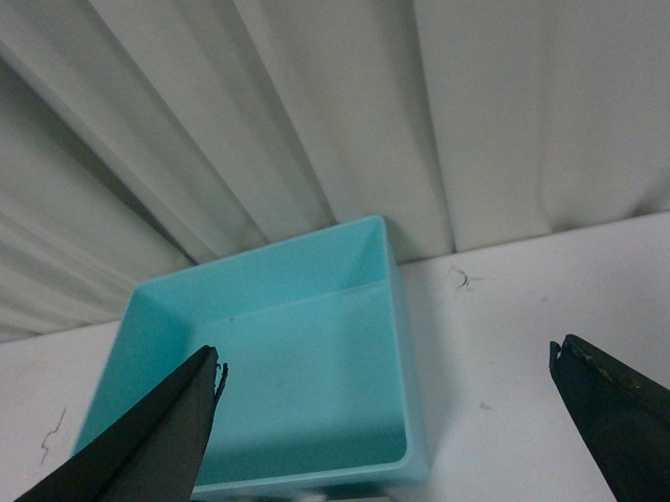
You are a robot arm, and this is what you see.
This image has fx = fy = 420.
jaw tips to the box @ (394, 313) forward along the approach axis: 20.1 centimetres
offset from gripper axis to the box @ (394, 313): Right 4.0 centimetres / down 14.5 centimetres
